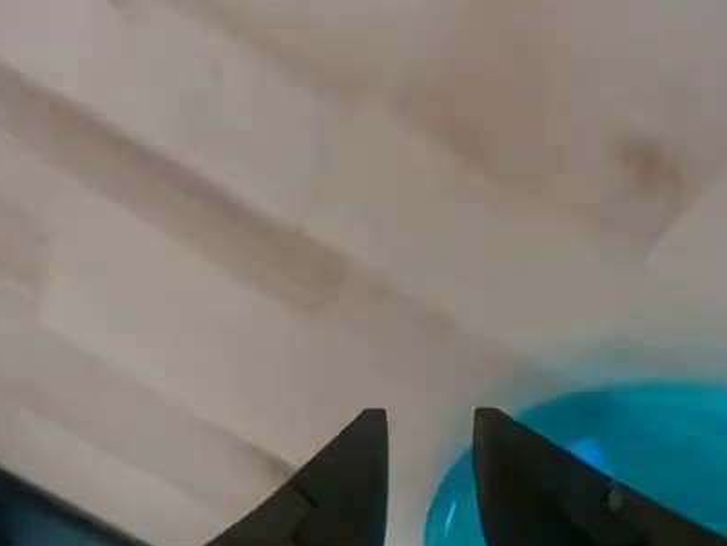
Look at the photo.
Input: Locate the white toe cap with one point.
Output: No white toe cap in this image
